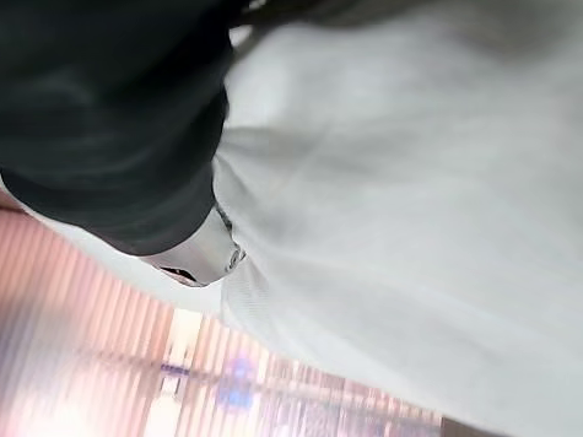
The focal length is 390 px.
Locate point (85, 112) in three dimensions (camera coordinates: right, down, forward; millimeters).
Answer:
(-66, -34, 122)

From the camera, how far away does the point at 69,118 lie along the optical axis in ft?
0.40

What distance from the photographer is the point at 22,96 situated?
117mm

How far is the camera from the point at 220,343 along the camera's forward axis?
1.40m

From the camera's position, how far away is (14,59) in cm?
10.8

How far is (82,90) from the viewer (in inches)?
4.67

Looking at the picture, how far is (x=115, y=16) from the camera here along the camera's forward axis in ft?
0.38

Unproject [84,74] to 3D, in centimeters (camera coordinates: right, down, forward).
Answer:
(-6.2, -4.3, 11.6)

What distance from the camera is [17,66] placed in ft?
0.36

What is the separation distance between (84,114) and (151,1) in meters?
0.04

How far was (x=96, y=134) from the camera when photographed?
0.12m

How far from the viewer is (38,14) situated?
10.2 centimetres

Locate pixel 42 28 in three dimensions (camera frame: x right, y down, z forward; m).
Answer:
(-0.067, -0.051, 0.104)

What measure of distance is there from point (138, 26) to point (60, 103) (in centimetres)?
3.4
